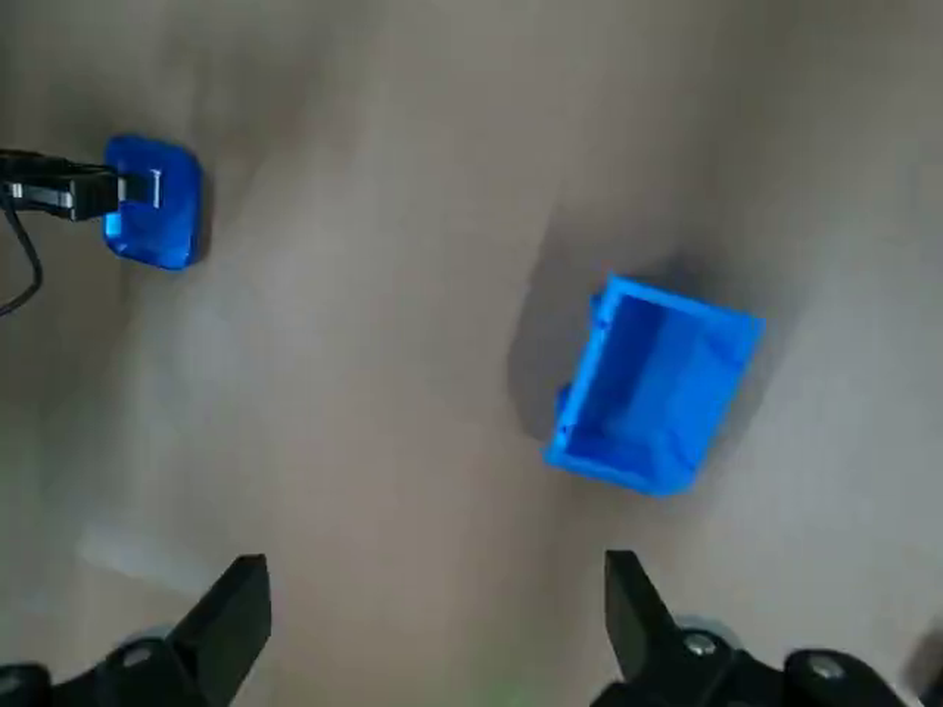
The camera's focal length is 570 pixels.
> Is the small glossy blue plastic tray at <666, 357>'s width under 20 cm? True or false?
true
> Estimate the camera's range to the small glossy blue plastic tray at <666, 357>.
roughly 48.7 cm
